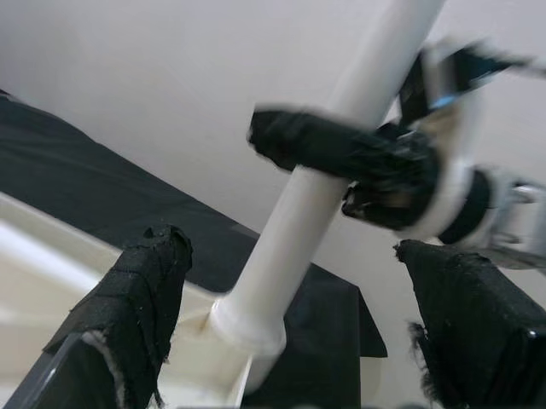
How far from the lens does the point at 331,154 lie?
6.56 inches

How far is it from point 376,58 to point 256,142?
0.269 ft

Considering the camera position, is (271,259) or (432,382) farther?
(271,259)

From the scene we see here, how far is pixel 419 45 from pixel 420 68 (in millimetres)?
13

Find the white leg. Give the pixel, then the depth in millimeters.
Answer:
[307, 214], 213 millimeters

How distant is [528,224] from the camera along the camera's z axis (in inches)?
7.65

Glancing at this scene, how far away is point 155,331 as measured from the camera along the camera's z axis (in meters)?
0.077

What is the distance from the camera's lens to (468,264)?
0.258 ft

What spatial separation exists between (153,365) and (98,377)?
1.9 cm

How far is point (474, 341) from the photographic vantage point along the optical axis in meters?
0.073

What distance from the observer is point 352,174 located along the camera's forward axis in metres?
0.174

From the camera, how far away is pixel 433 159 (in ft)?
0.601

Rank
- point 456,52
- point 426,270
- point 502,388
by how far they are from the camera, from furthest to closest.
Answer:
point 456,52
point 426,270
point 502,388

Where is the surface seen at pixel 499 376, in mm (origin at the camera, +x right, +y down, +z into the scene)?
(42, 32, 66)

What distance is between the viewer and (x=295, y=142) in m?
0.163

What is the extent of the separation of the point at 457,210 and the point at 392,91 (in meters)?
0.074

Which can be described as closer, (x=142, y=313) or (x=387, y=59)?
(x=142, y=313)

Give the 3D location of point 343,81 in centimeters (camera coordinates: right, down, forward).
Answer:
(3.9, -7.2, 20.1)
